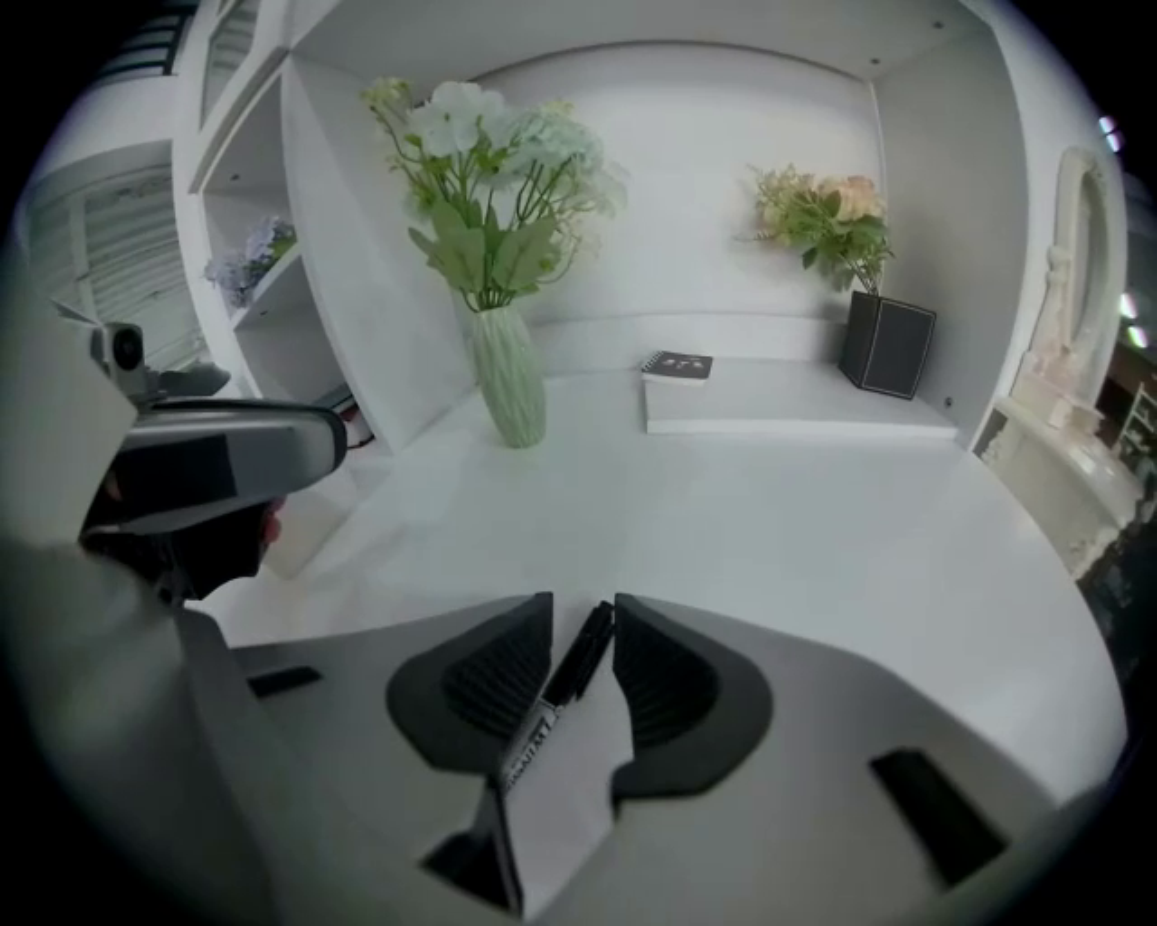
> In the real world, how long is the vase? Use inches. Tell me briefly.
Best guess, 4.8 in.
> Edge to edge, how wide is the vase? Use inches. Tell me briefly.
Approximately 2.1 in.
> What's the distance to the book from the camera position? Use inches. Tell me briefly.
Somewhere near 13.3 in.
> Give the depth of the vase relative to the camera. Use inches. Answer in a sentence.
That's 8.4 in.
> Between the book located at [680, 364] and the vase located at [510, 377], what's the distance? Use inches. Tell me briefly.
Straight line: 9.1 in.
